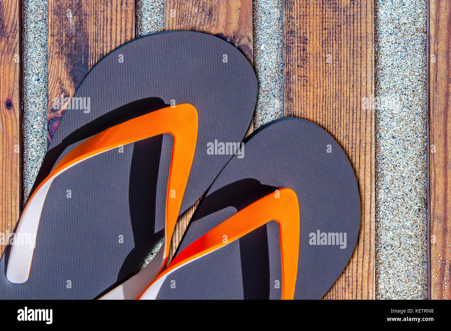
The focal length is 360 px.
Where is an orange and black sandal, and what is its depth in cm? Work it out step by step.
Location: (269, 222)
Edge pixels: (141, 298), (345, 154)
Apparent size = √((345 − 141)² + (298 − 154)²) = 250 px
True size ≈ 16.1 cm
Distance = focal length × true size / apparent size = 360 × 16.1 / 250 = 23.2 cm
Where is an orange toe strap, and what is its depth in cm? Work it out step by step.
Location: (108, 141)
Edge pixels: (6, 270), (197, 117)
Apparent size = √((197 − 6)² + (270 − 117)²) = 245 px
True size ≈ 15.2 cm
Distance = focal length × true size / apparent size = 360 × 15.2 / 245 = 22.3 cm
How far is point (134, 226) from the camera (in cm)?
23.7
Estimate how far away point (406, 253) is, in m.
0.233
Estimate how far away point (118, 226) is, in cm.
23.8
